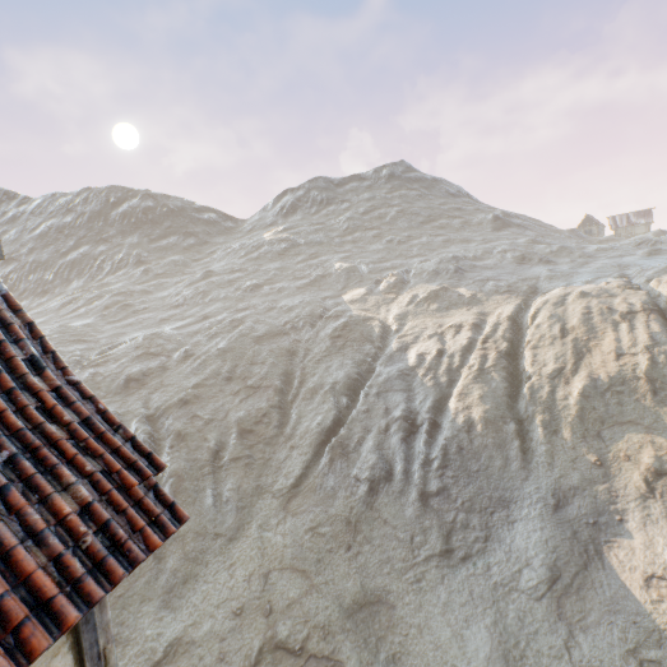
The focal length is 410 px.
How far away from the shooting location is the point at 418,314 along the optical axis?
136 feet

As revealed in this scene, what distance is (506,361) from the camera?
2999 cm

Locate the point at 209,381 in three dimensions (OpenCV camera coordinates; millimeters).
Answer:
(-10399, 4063, 33829)

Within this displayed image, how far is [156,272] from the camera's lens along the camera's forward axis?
74.9 meters

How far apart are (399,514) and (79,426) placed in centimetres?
1973

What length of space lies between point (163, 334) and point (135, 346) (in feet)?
11.5

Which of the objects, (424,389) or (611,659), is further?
(424,389)

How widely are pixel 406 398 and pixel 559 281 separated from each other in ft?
83.5

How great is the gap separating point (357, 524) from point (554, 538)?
875 cm

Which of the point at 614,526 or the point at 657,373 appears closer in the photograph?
the point at 614,526

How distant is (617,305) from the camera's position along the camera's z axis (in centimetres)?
3112

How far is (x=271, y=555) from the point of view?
19.4 meters

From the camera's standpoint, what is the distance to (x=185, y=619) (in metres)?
17.1

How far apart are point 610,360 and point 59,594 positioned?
30572mm

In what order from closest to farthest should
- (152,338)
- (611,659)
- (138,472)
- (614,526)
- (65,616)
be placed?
(65,616), (138,472), (611,659), (614,526), (152,338)

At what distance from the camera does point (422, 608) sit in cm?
1653

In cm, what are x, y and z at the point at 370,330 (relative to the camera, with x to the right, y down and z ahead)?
(349, -24, 3925)

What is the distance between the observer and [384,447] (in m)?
24.4

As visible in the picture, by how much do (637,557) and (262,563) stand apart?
15757 millimetres

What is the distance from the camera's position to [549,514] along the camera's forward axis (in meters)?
19.1

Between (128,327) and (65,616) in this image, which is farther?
(128,327)

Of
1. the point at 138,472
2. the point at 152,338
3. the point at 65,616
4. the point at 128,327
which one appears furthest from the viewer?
the point at 128,327

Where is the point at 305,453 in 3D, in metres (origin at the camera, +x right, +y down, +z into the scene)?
(-1.78, 7.46, 25.30)
